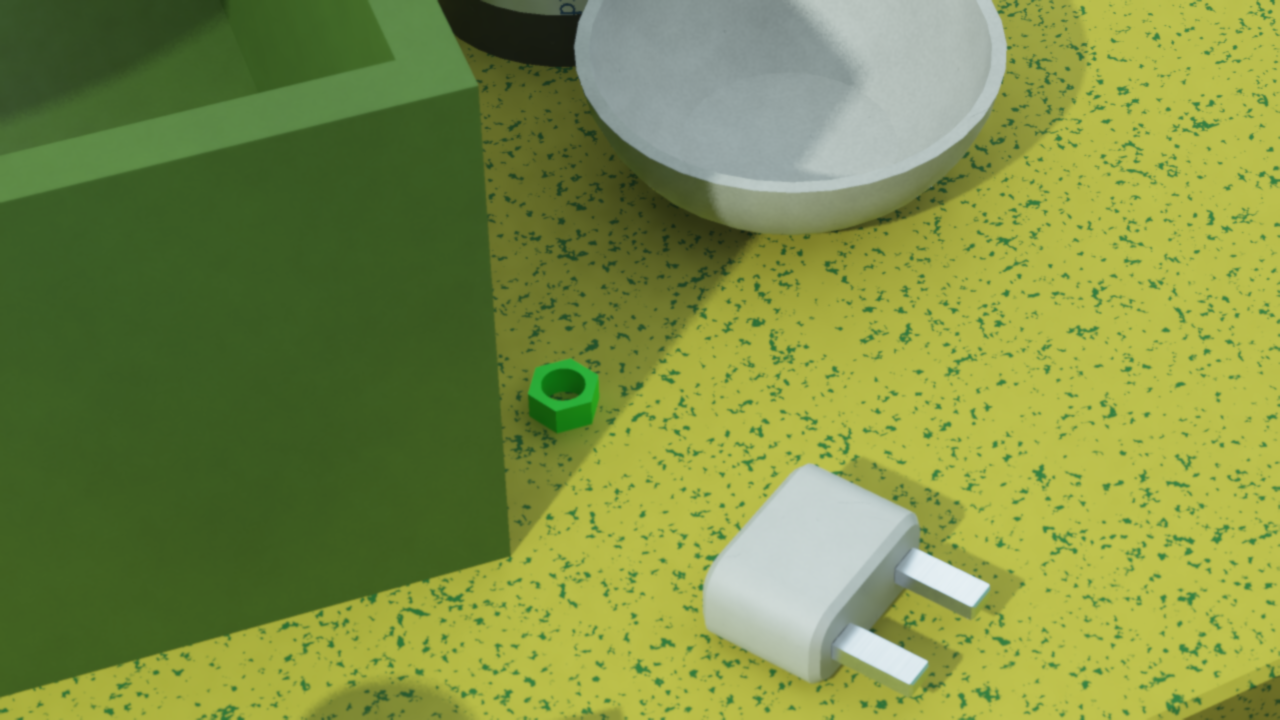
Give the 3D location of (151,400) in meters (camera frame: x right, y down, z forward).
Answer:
(-0.085, 0.007, 0.607)

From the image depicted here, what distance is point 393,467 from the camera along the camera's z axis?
0.640 meters

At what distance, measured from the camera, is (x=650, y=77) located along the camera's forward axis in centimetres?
74.8

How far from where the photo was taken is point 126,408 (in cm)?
60.6

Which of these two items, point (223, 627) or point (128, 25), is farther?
point (128, 25)

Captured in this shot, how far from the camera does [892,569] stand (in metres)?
0.649

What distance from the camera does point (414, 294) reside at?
0.611m

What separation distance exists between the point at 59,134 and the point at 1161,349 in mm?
240

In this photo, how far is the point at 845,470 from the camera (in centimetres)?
68.2

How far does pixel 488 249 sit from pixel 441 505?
6.4 centimetres

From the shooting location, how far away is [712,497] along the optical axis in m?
0.678

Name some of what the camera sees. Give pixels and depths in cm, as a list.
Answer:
- charger [829, 581]: 63.7 cm

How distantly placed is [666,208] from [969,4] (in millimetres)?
77

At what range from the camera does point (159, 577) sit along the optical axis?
639 millimetres

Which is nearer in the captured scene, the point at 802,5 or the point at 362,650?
the point at 362,650

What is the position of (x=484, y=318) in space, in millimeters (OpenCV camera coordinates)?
(-28, -7, 621)

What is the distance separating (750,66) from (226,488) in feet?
0.608

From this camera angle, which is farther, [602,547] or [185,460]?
[602,547]
